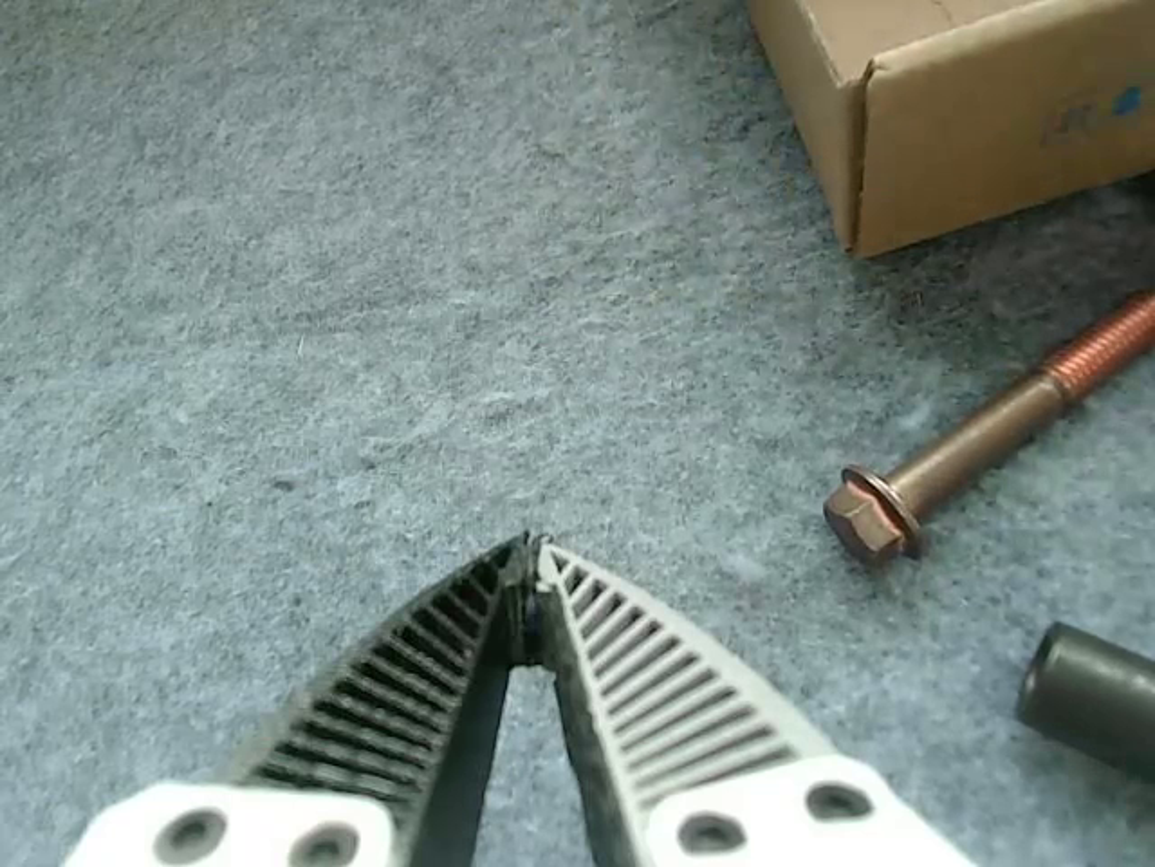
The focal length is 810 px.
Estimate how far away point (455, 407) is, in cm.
19.8
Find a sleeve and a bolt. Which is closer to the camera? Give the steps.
Sleeve: pixel (1090, 696), depth: about 12.4 cm
Bolt: pixel (984, 434), depth: about 14.9 cm
Comparison: 12.4 < 14.9
Closer to the camera: sleeve
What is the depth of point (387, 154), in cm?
23.9
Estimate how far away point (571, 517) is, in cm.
17.8
